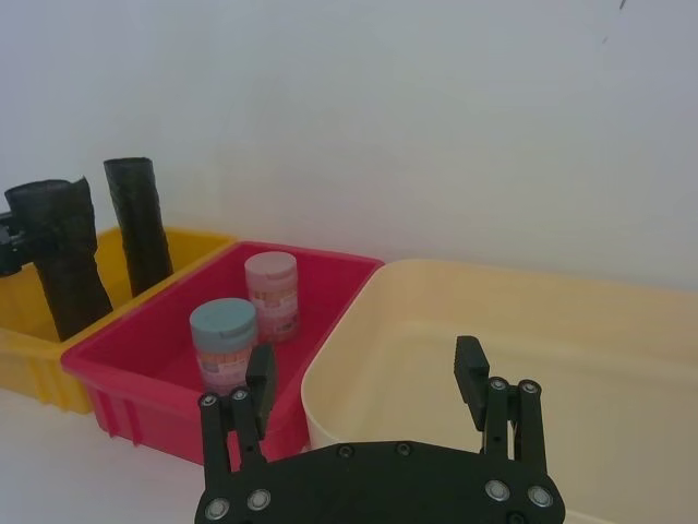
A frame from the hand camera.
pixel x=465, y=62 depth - 39.7 cm.
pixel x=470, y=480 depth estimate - 10.2 cm.
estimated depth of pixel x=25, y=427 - 32.9 cm.
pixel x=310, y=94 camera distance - 47.5 cm.
